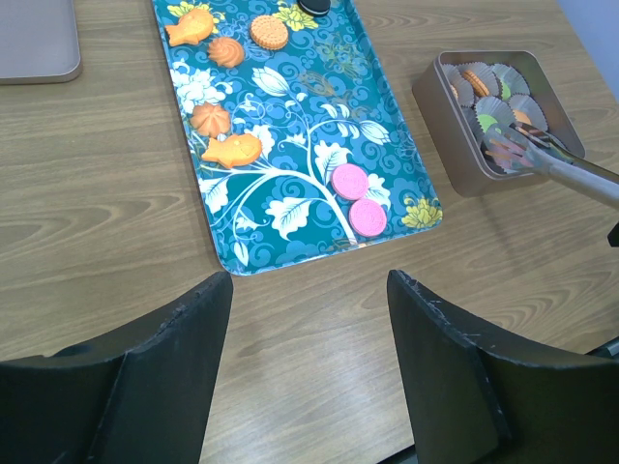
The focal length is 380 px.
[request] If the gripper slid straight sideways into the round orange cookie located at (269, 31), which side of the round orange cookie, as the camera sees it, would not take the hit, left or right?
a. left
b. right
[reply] a.
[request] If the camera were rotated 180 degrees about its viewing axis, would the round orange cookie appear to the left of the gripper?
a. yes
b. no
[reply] b.
